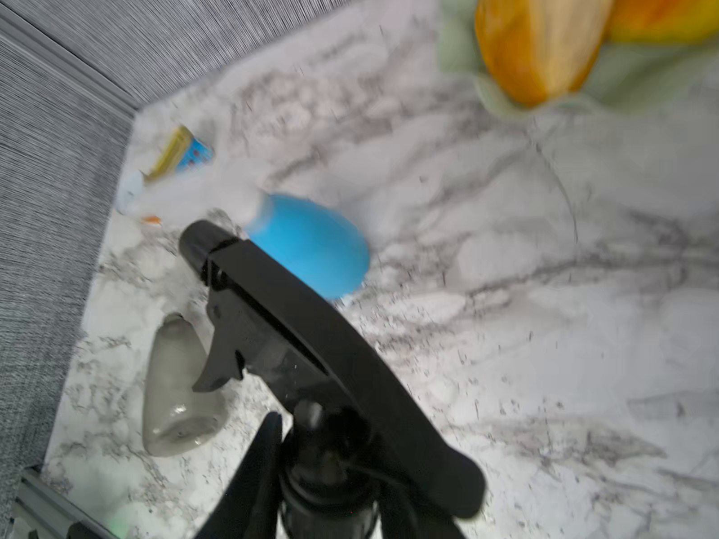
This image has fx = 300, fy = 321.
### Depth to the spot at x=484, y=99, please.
9.8 inches.

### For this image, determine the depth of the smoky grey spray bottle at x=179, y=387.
12.3 inches.

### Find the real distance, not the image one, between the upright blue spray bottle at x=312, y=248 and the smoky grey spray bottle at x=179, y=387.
8.5 inches.

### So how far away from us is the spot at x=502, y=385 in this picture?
10.0 inches.

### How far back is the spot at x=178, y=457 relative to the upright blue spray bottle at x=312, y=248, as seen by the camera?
4.6 inches.

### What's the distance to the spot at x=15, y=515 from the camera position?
19.0 inches.

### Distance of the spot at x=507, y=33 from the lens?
9.6 inches.

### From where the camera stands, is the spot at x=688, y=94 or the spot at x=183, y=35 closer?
The spot at x=688, y=94.

